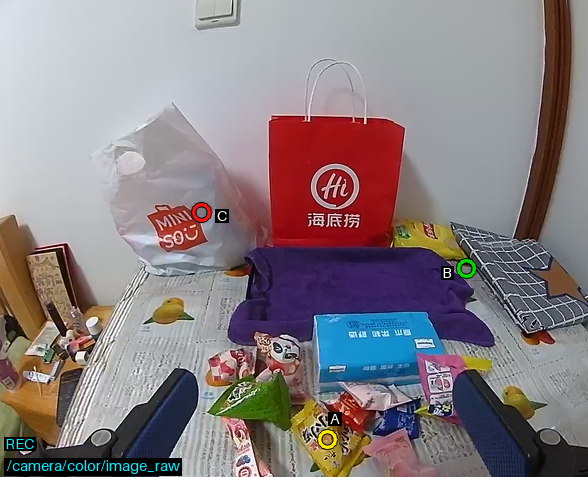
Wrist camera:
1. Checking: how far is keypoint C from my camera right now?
0.498 metres
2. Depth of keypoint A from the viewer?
0.240 metres
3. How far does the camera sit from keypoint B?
0.573 metres
